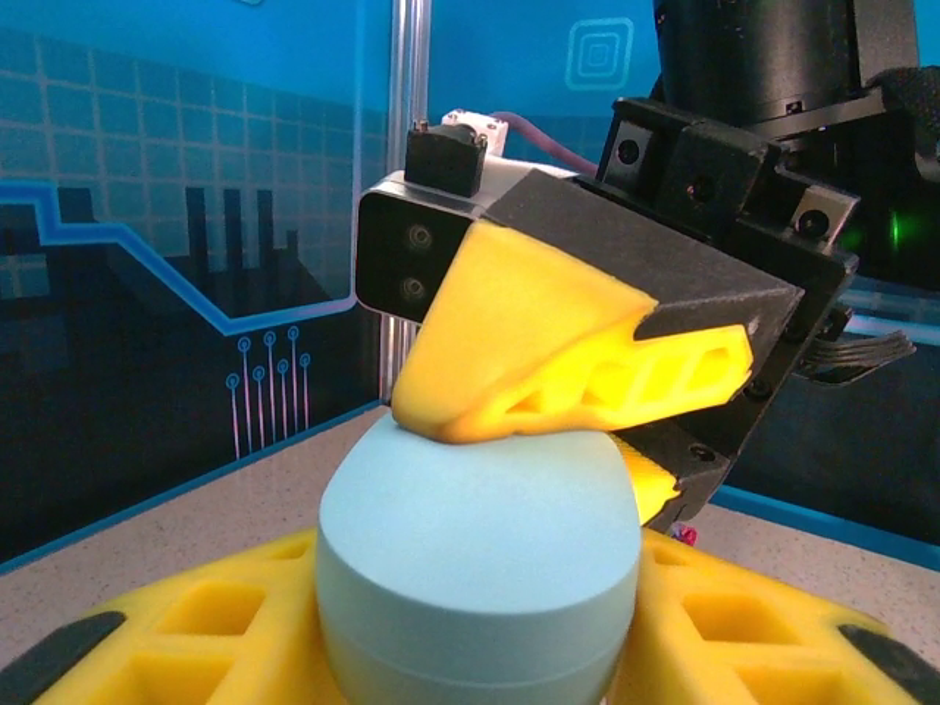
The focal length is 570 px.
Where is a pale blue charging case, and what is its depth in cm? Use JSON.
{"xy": [478, 564], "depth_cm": 6.0}
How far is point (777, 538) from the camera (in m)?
0.562
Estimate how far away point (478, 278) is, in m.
0.091
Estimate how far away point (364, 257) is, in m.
0.182
